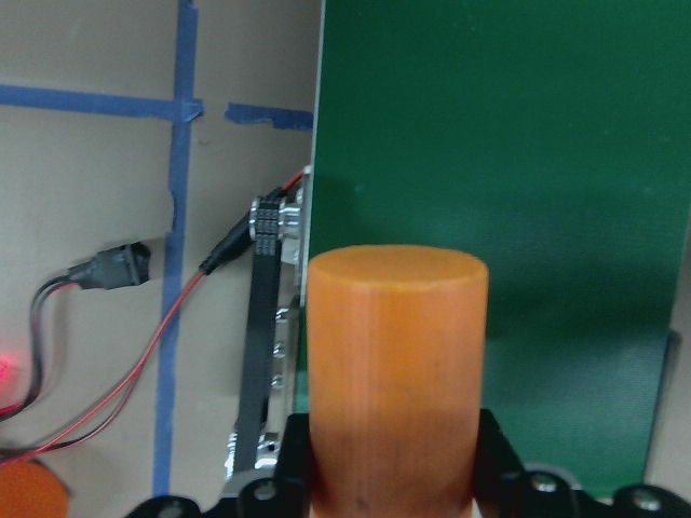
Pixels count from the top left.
Guess how far pixel (x=571, y=445) is from the lens. No need to be exact. -> 200 mm or so.
Find the depth of pixel (x=590, y=378). No need to be exact. -> I'd say 197 mm.
Is pixel (x=95, y=198) more in the foreground than pixel (x=354, y=171)? Answer yes or no. -> No
At what distance from the camera does pixel (x=597, y=461) appear? No need to be exact. -> 201 mm.
How far does pixel (x=590, y=378) sit from pixel (x=597, y=461)? No need to be exact. -> Straight line: 36 mm.
Looking at this photo, what's the depth of pixel (x=35, y=152)? No need to be exact. -> 249 mm, roughly.
Give me the range from the camera to pixel (x=203, y=464). No need to be exact. -> Maybe 279 mm.
